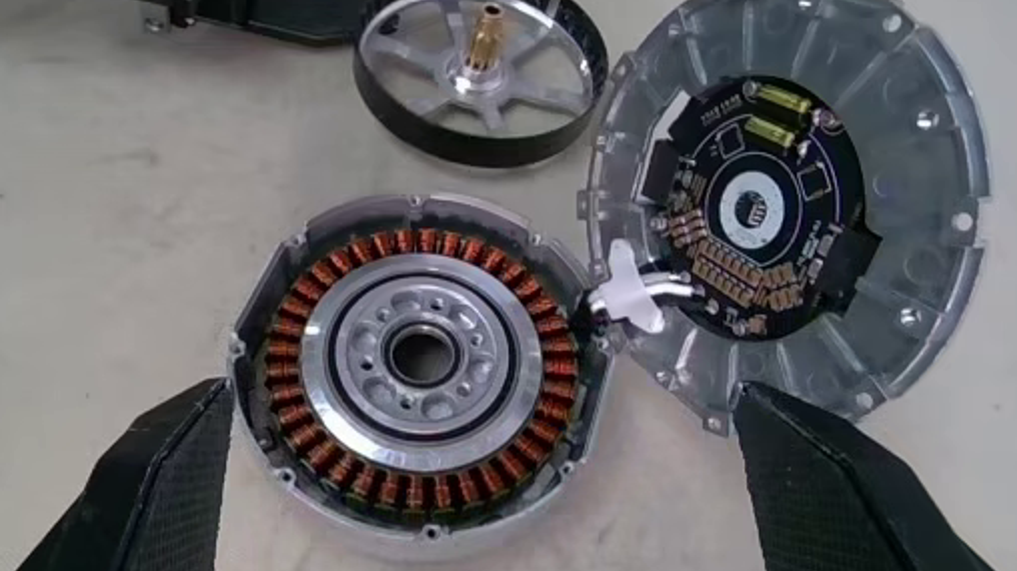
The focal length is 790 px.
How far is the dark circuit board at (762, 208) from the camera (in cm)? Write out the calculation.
Real size ≈ 5.1 cm
Endpoints: (718, 87), (805, 324)
Apparent size = sqrt((805 - 718)^2 + (324 - 87)^2) = 252 px
Depth = focal length * real size / apparent size = 790 * 5.1 / 252 = 16.0 cm
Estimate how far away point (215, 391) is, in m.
0.099
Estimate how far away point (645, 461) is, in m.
0.205
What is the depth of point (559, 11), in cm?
27.9
